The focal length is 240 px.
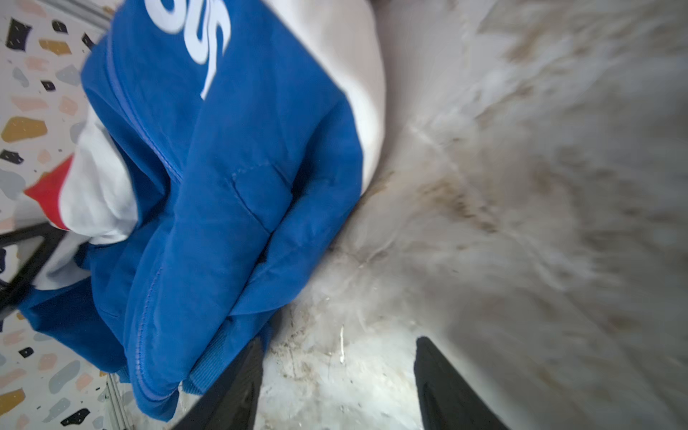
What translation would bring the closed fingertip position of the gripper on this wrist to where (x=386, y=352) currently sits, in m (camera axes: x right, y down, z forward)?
(0.025, 0.015, 0.026)

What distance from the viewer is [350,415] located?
131 millimetres

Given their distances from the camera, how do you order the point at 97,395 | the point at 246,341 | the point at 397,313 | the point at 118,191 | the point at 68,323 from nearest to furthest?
the point at 397,313 → the point at 246,341 → the point at 118,191 → the point at 68,323 → the point at 97,395

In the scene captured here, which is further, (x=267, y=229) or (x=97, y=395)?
(x=97, y=395)

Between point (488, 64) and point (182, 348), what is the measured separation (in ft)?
0.664

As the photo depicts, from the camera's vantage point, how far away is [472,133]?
0.101m

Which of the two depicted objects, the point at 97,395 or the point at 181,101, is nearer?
the point at 181,101

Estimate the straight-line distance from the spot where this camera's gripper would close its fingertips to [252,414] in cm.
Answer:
3.4

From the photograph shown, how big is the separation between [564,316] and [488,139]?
6.4 centimetres

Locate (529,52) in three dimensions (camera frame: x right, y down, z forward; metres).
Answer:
(0.072, -0.057, 0.090)

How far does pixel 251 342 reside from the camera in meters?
0.089

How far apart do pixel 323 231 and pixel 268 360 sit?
0.119 meters

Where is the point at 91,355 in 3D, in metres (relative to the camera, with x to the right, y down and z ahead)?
(-0.270, 0.146, 0.264)

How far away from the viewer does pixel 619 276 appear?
73 millimetres

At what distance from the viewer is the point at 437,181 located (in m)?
0.109

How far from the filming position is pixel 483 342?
0.310ft

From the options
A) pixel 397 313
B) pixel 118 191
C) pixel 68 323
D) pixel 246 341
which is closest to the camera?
pixel 397 313

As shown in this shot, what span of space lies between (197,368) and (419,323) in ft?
0.440

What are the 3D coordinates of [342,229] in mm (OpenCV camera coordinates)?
(2, 9, 143)

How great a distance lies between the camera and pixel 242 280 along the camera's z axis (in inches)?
4.95

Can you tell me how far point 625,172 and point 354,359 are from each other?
13.1 cm

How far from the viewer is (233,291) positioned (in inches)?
4.95

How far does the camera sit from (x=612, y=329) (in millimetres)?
73

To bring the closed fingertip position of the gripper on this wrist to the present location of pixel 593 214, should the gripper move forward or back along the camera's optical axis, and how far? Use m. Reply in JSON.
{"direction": "back", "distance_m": 0.017}

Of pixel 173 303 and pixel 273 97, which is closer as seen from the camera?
pixel 273 97

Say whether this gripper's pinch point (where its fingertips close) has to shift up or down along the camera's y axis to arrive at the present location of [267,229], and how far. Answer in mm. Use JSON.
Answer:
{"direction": "up", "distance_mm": 43}
